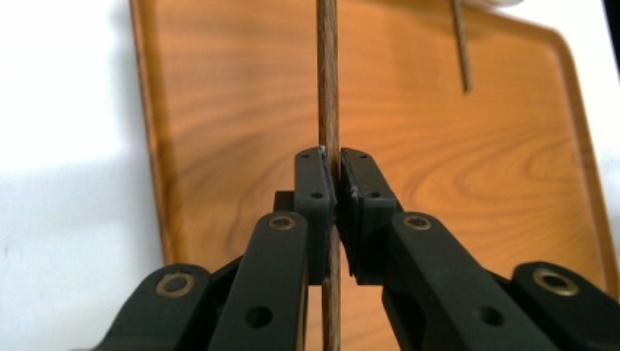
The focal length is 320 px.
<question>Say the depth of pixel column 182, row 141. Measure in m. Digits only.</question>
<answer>0.120</answer>
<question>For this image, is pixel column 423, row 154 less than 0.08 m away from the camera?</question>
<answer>No.</answer>
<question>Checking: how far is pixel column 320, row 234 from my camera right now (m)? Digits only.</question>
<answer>0.077</answer>
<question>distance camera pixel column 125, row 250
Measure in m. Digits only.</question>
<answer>0.111</answer>
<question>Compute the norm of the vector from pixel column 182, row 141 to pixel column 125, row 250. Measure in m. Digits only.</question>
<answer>0.044</answer>
